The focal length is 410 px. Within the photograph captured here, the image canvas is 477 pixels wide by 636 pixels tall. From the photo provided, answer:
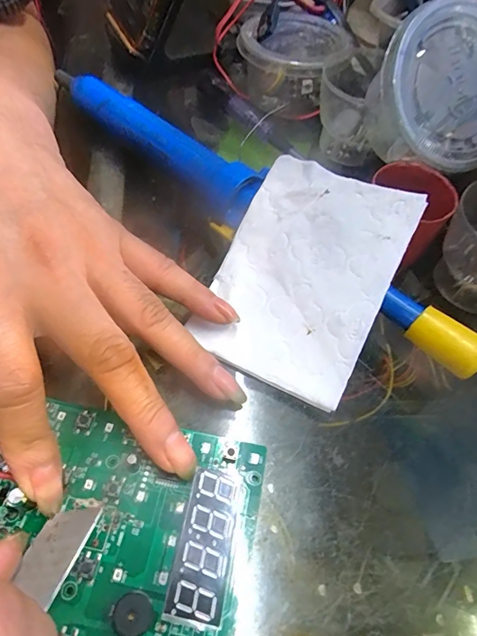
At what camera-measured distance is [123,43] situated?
1.077 feet

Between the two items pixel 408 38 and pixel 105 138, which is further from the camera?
pixel 105 138

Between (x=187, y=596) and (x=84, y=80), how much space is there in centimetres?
31.0

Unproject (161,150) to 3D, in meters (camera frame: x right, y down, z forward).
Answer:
(-0.047, -0.101, 0.254)

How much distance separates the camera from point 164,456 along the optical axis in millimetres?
158

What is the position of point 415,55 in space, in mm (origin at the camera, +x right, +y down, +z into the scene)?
(88, -130, 218)

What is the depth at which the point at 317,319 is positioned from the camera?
20.2cm

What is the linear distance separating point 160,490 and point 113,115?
0.237m

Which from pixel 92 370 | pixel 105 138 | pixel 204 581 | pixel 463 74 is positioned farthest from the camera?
pixel 105 138

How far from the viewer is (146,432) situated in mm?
157

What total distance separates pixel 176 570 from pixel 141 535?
25mm

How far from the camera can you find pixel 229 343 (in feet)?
0.667

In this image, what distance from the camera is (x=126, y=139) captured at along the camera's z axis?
10.68 inches

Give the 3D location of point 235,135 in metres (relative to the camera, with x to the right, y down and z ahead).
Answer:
(-0.003, -0.136, 0.318)

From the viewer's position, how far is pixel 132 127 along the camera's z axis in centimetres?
26.6

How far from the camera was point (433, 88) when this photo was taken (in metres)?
0.225

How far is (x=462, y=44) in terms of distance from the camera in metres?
0.225

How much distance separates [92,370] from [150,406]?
0.088ft

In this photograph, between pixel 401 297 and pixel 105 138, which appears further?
pixel 105 138

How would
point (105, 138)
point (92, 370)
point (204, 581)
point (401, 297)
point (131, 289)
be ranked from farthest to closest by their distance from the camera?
point (105, 138) → point (401, 297) → point (131, 289) → point (92, 370) → point (204, 581)

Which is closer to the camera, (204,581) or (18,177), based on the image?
(204,581)

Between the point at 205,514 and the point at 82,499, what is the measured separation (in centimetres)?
5.2

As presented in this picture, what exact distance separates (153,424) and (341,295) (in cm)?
11.0
